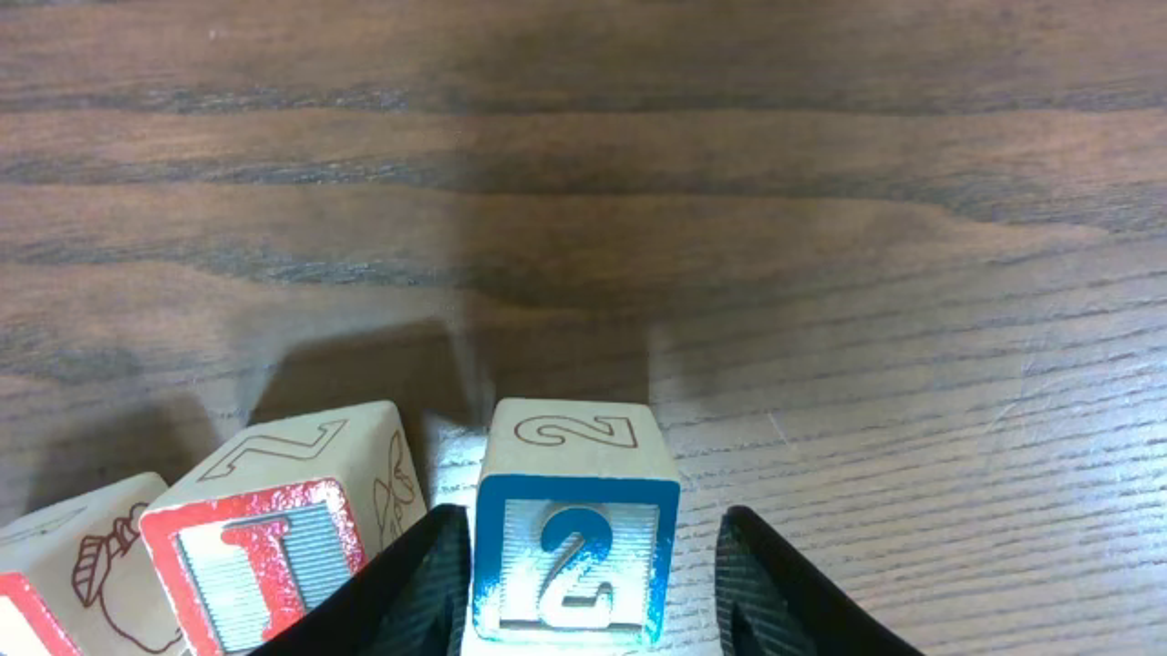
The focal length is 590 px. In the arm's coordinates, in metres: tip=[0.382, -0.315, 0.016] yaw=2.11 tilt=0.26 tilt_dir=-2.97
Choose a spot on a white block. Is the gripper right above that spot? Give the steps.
White block: at (82, 600)
Where the gripper would land: (582, 538)
Offset right in the image ≈ -0.076 m
Offset up in the image ≈ -0.007 m
Image right, in the arm's axes = (cos(yaw), sin(yaw)) = (cos(2.11), sin(2.11)) = (-0.513, 0.858)
Image up, in the arm's axes = (-sin(yaw), cos(yaw)) = (-0.858, -0.513)
Move = offset right * image right + offset up * image up = -0.076 * (-0.513, 0.858) + (-0.007) * (-0.858, -0.513) = (0.045, -0.062) m
Goal = tip + move = (0.382, -0.315) + (0.045, -0.062) = (0.427, -0.377) m
Length of the move = sqrt(0.045^2 + (-0.062)^2) = 0.077 m
Lined up (within 0.02 m)? 0.077 >= 0.02, so no
